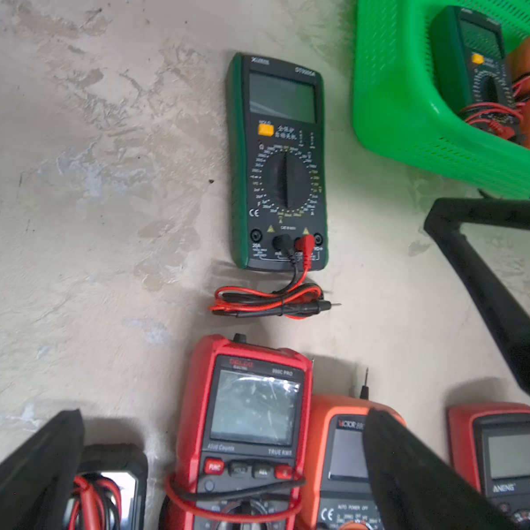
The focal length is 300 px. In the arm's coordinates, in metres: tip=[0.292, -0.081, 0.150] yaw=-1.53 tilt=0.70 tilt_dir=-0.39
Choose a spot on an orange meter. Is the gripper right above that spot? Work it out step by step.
Orange meter: at (340, 506)
Spot straight below the gripper: (165, 359)
Gap right in the picture: about 0.114 m
Gap up in the picture: about -0.091 m
Picture right, in the arm's axes = (cos(yaw), sin(yaw)) = (cos(-1.53), sin(-1.53)) = (0.041, -0.999)
Picture up, in the arm's axes = (-sin(yaw), cos(yaw)) = (0.999, 0.041)
Move = gap right * picture right + gap up * picture up = 0.114 * (0.041, -0.999) + (-0.091) * (0.999, 0.041) = (-0.086, -0.118) m
Target = tip + move = (0.292, -0.081) + (-0.086, -0.118) = (0.206, -0.199) m
Distance to move = sqrt((-0.086)^2 + (-0.118)^2) = 0.146 m
Lined up (within 0.02 m)? 0.146 >= 0.02, so no
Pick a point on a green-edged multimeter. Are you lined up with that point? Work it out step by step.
Green-edged multimeter: at (275, 91)
Spot straight below the gripper: (165, 359)
Gap right in the picture: about 0.082 m
Gap up in the picture: about 0.203 m
Picture right, in the arm's axes = (cos(yaw), sin(yaw)) = (cos(-1.53), sin(-1.53)) = (0.041, -0.999)
Picture up, in the arm's axes = (-sin(yaw), cos(yaw)) = (0.999, 0.041)
Move = gap right * picture right + gap up * picture up = 0.082 * (0.041, -0.999) + 0.203 * (0.999, 0.041) = (0.206, -0.074) m
Target = tip + move = (0.292, -0.081) + (0.206, -0.074) = (0.498, -0.155) m
Distance to move = sqrt(0.206^2 + (-0.074)^2) = 0.219 m
Lined up (within 0.02 m)? 0.219 >= 0.02, so no
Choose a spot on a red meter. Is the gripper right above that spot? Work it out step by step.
Red meter: at (236, 481)
Spot straight below the gripper: (165, 359)
Gap right in the picture: about 0.037 m
Gap up in the picture: about -0.060 m
Picture right, in the arm's axes = (cos(yaw), sin(yaw)) = (cos(-1.53), sin(-1.53)) = (0.041, -0.999)
Picture up, in the arm's axes = (-sin(yaw), cos(yaw)) = (0.999, 0.041)
Move = gap right * picture right + gap up * picture up = 0.037 * (0.041, -0.999) + (-0.060) * (0.999, 0.041) = (-0.058, -0.039) m
Target = tip + move = (0.292, -0.081) + (-0.058, -0.039) = (0.234, -0.120) m
Distance to move = sqrt((-0.058)^2 + (-0.039)^2) = 0.070 m
Lined up (within 0.02 m)? 0.070 >= 0.02, so no
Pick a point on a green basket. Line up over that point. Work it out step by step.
Green basket: at (407, 126)
Spot straight below the gripper: (165, 359)
Gap right in the picture: about 0.180 m
Gap up in the picture: about 0.170 m
Picture right, in the arm's axes = (cos(yaw), sin(yaw)) = (cos(-1.53), sin(-1.53)) = (0.041, -0.999)
Picture up, in the arm's axes = (-sin(yaw), cos(yaw)) = (0.999, 0.041)
Move = gap right * picture right + gap up * picture up = 0.180 * (0.041, -0.999) + 0.170 * (0.999, 0.041) = (0.177, -0.173) m
Target = tip + move = (0.292, -0.081) + (0.177, -0.173) = (0.469, -0.254) m
Distance to move = sqrt(0.177^2 + (-0.173)^2) = 0.248 m
Lined up to begin with (within 0.02 m)? 0.248 >= 0.02, so no
